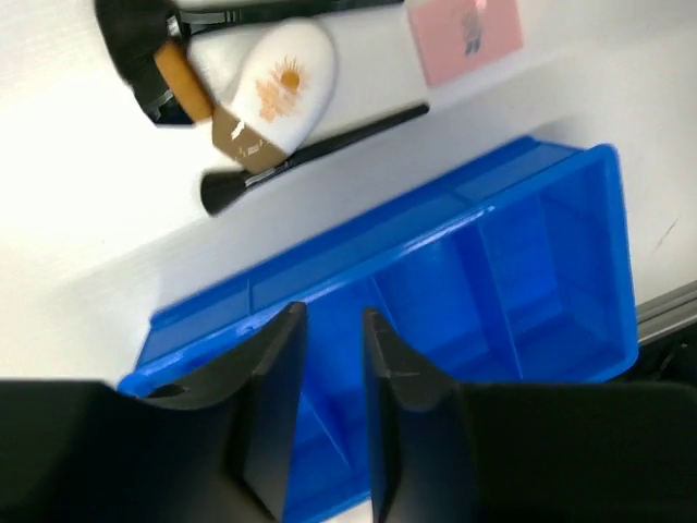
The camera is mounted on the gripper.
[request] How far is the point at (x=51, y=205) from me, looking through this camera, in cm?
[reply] Approximately 28.3cm.
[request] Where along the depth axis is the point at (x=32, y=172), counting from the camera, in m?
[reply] The camera is 0.273m from the point at (x=32, y=172).
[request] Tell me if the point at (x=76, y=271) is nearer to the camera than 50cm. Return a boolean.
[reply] True
